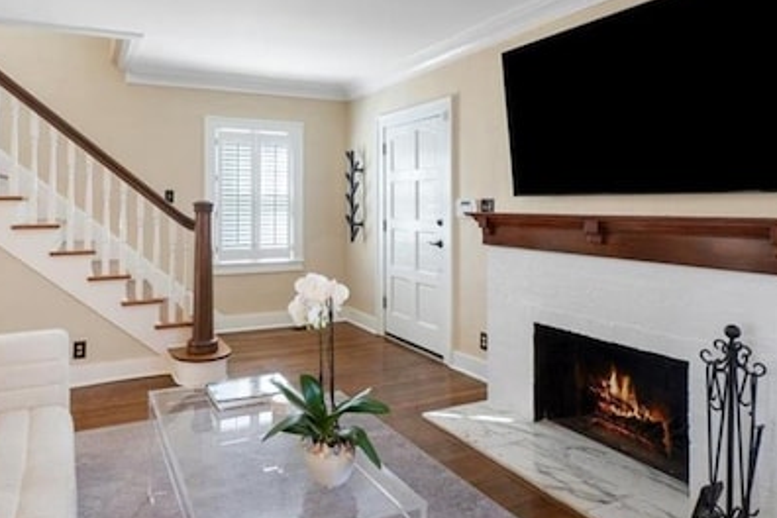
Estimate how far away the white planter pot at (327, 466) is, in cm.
177.2
